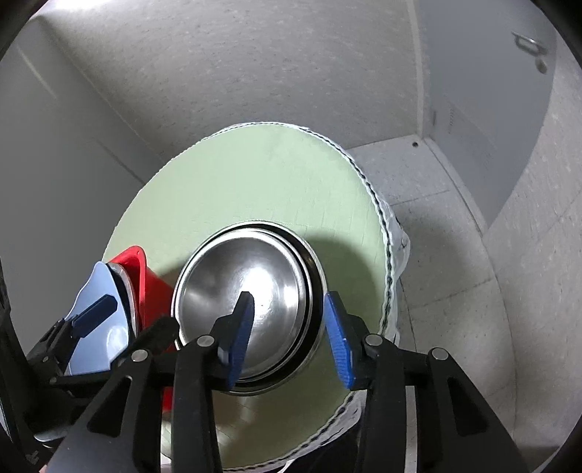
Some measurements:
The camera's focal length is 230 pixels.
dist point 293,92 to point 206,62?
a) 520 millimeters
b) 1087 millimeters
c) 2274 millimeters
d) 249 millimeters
a
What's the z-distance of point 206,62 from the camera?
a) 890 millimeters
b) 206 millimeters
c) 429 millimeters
a
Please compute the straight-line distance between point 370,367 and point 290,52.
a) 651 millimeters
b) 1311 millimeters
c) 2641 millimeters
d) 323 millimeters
b
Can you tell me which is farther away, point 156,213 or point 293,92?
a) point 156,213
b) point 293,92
b
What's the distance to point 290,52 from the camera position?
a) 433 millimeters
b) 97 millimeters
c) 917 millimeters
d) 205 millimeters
c
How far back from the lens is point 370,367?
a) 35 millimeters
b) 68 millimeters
b
